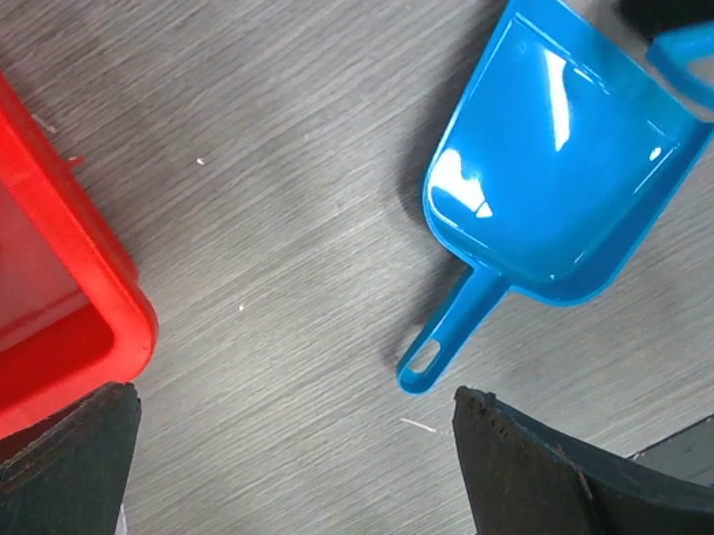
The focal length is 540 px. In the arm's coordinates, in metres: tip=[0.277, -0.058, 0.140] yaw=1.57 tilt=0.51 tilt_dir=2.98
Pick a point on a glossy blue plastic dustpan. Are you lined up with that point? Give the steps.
Glossy blue plastic dustpan: at (568, 149)
Going straight down, the gripper lands at: (276, 274)
Error right in the picture ≈ 0.142 m
Error up in the picture ≈ 0.060 m
Picture right, in the arm's axes = (cos(yaw), sin(yaw)) = (cos(1.57), sin(1.57)) = (0.001, 1.000)
Picture up, in the arm's axes = (-sin(yaw), cos(yaw)) = (-1.000, 0.001)
Move = error right × picture right + error up × picture up = 0.142 × (0.001, 1.000) + 0.060 × (-1.000, 0.001) = (-0.060, 0.142) m
New position = tip + move = (0.277, -0.058) + (-0.060, 0.142) = (0.217, 0.084) m
Length of the move = √((-0.060)² + 0.142²) = 0.154 m
Lined up (within 0.02 m)? 0.154 ≥ 0.02, so no
